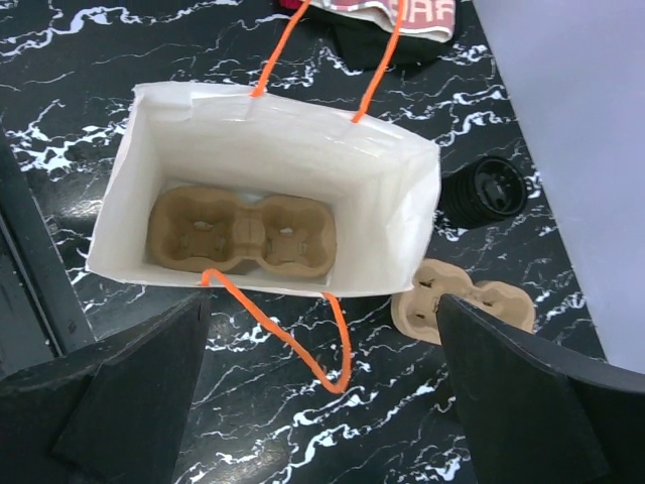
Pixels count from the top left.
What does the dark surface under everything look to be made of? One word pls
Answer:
Marble
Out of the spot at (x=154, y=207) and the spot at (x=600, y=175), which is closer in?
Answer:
the spot at (x=154, y=207)
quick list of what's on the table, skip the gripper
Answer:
white bag, two cup carriers, black round containers or lids, folded fabric
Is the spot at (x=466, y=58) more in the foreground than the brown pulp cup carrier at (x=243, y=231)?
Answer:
no
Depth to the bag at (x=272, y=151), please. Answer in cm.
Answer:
about 35.2 cm
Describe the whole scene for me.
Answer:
A white bag with orange handles stands open on a black marble-look surface, with a brown molded cup carrier inside it. A second carrier and some black round containers or lids sit to the right, and folded fabric lies at the top. Dark gripper fingers come in from the bottom corners.
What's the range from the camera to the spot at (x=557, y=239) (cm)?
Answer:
about 67.2 cm
